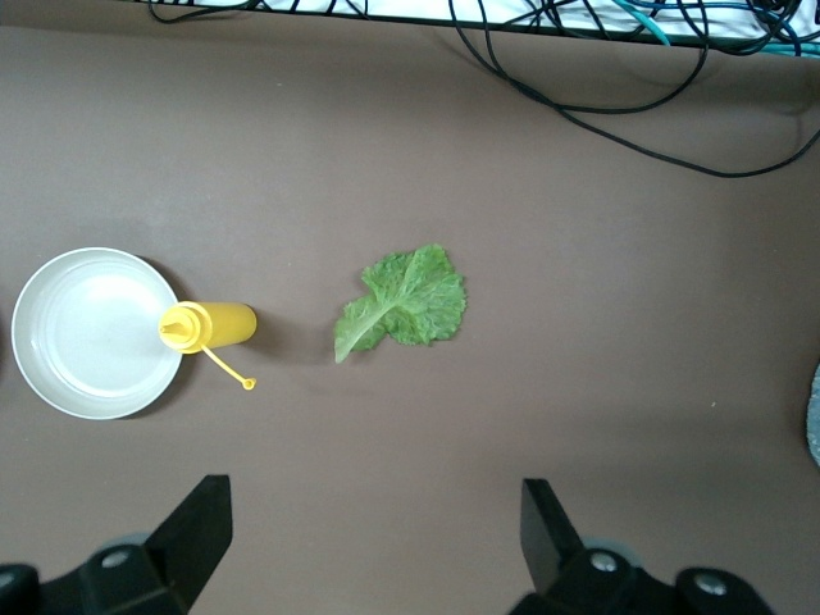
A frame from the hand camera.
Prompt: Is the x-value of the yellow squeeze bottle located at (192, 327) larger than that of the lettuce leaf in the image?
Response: No

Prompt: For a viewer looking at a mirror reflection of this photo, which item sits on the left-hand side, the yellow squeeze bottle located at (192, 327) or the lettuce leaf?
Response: The lettuce leaf

